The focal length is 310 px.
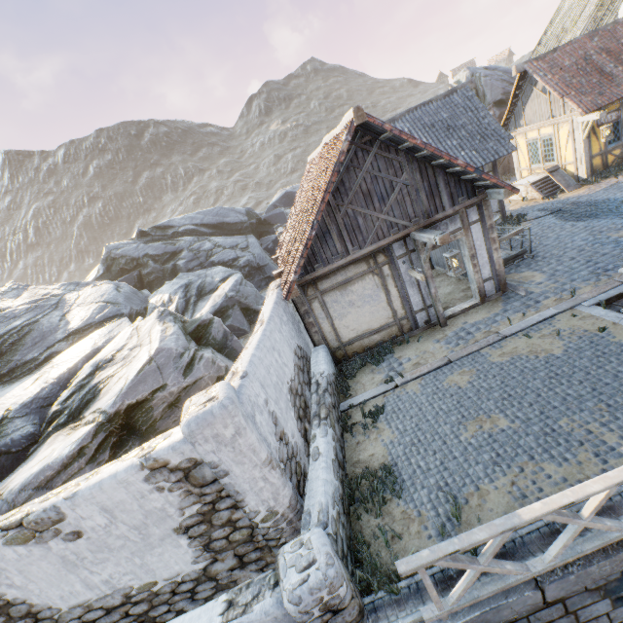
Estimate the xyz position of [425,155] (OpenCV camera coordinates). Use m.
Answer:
(2.59, -3.54, 7.05)

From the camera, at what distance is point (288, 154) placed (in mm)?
77438

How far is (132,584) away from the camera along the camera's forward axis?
15.1 ft

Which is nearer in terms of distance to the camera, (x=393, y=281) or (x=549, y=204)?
(x=393, y=281)

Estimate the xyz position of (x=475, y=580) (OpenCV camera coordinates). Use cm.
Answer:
(207, 339, 393)

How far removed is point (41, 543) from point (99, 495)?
1.14m

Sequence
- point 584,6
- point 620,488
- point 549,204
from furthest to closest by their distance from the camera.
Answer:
point 584,6 > point 549,204 > point 620,488

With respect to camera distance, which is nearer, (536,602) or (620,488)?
(536,602)

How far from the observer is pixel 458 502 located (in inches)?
190

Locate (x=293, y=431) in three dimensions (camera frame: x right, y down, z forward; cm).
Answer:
(-33, 220, 570)

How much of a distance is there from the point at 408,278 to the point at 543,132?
43.7ft

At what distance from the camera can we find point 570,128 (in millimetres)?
13852

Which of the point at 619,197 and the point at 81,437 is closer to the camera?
the point at 81,437

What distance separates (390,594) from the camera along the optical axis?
4.13 meters

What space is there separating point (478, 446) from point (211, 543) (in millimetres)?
4612

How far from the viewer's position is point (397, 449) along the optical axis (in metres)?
6.12

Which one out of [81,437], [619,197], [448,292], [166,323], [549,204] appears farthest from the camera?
[549,204]

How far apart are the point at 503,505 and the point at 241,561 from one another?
3988 mm

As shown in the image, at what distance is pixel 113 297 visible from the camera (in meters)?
16.1

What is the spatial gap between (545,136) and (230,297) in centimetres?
1740

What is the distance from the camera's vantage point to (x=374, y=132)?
7.07 meters

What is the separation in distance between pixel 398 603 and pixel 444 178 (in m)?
8.24

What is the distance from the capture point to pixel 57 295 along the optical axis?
16953 mm
